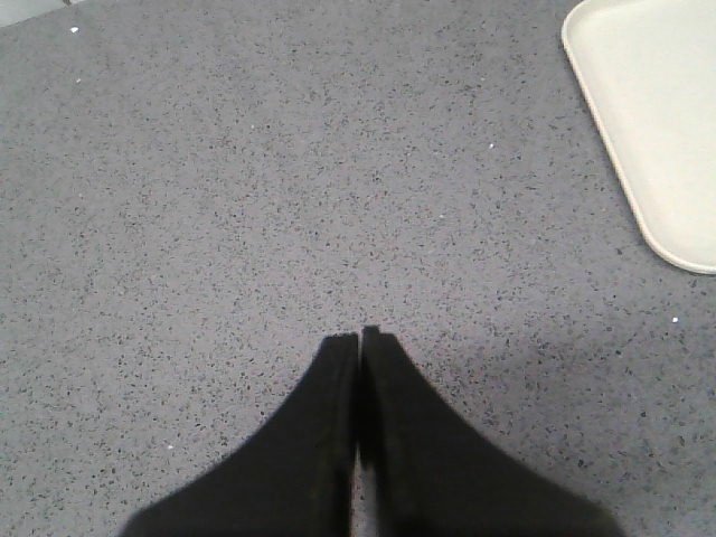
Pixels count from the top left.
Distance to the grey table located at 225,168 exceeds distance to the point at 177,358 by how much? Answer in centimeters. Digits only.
6.3
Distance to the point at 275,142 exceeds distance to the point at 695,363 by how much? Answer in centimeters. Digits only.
14.0
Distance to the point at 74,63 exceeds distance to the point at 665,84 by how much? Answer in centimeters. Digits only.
17.4
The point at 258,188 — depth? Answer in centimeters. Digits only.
41.2
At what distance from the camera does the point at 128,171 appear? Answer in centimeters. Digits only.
45.3
